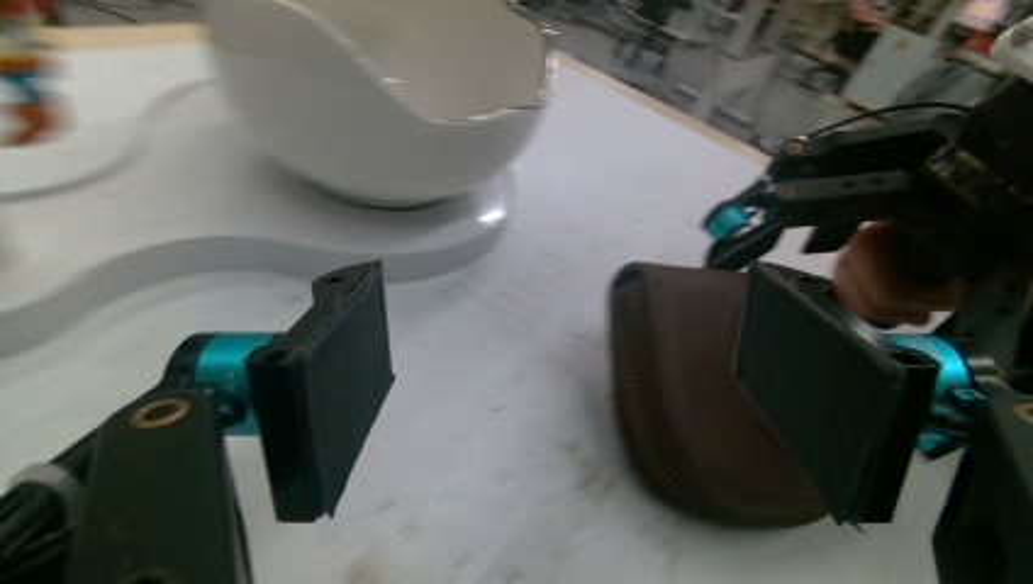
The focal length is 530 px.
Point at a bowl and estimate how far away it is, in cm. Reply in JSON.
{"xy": [388, 91], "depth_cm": 16.5}
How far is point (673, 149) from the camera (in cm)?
46.6
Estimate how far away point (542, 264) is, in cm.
26.0
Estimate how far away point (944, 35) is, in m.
2.153
